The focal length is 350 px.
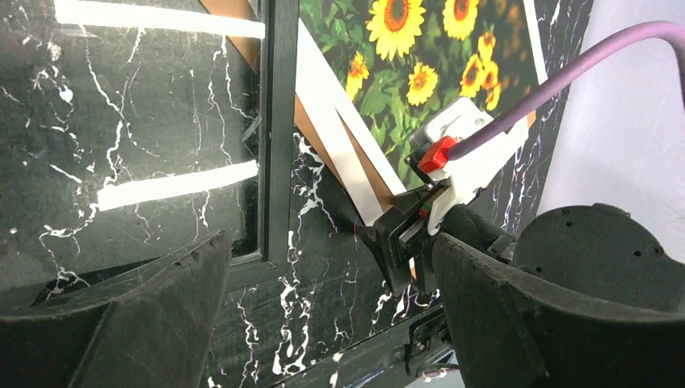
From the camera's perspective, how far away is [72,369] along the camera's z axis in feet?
0.20

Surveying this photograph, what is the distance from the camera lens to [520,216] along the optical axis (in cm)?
59.5

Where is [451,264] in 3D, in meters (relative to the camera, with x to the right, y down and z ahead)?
(0.042, 0.025, 0.128)

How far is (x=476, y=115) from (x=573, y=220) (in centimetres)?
8.2

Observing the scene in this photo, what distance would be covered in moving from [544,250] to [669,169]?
0.55 meters

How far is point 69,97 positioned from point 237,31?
107 millimetres

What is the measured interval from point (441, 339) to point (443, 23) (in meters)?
0.43

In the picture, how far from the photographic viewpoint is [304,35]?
0.26 metres

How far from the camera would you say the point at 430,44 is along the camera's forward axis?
0.34 metres

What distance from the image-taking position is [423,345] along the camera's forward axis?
1.651ft

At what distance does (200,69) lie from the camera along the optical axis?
22.6cm

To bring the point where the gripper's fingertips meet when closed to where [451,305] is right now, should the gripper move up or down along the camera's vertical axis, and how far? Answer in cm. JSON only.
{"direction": "down", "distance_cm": 2.1}

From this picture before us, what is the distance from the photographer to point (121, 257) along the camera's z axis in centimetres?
23.2

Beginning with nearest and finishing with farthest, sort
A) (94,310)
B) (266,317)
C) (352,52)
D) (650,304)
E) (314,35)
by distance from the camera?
(94,310), (650,304), (314,35), (352,52), (266,317)

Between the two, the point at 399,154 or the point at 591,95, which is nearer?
the point at 399,154

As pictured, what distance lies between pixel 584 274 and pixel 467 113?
0.11 m

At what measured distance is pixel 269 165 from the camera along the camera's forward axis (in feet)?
0.83

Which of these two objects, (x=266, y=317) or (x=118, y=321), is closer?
(x=118, y=321)

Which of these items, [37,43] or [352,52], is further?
[352,52]

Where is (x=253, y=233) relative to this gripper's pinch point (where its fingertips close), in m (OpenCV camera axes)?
(-0.065, 0.011, 0.135)

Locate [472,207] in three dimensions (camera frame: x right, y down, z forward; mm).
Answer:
(189, 14, 485)

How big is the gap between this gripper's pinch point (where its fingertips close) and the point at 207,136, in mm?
140

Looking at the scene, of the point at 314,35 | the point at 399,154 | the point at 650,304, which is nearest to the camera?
the point at 650,304

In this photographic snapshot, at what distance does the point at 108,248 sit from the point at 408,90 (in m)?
0.28

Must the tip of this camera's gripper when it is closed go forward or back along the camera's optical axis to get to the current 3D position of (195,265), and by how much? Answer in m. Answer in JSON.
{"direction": "back", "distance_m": 0.036}

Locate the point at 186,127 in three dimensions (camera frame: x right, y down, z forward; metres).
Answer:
(-0.100, -0.047, 0.232)

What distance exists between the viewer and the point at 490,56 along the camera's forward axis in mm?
405
